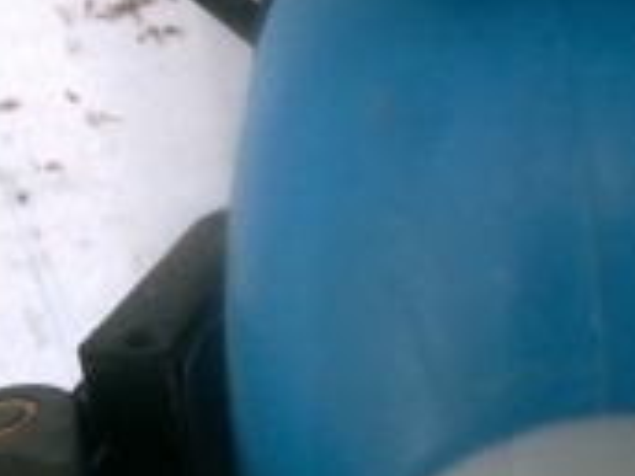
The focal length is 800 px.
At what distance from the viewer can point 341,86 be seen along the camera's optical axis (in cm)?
6.6

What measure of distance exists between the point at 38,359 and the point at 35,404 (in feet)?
0.83

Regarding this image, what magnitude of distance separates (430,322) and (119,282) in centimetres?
25.2

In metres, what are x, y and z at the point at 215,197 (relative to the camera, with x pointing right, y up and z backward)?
(-0.033, 0.014, -0.281)

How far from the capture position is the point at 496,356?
0.06 metres

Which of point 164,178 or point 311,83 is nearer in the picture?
point 311,83

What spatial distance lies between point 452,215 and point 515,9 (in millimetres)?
18

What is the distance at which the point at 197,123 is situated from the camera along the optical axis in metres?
0.27

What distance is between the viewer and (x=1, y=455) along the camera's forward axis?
0.07 metres

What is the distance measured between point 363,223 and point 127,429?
0.03m

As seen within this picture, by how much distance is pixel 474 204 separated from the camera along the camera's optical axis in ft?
0.20

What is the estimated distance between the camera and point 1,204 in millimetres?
298

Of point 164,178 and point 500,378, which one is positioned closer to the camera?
point 500,378

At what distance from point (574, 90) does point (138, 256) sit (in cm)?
24.9

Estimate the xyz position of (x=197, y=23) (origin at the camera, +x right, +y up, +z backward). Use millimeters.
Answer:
(-36, 67, -260)

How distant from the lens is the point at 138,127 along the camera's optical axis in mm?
277

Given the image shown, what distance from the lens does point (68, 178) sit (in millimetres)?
289

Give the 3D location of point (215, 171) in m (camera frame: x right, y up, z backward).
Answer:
(-0.032, 0.022, -0.277)

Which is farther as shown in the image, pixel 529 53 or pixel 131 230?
pixel 131 230

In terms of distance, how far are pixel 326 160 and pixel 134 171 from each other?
0.23 m

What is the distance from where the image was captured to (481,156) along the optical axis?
0.06 meters
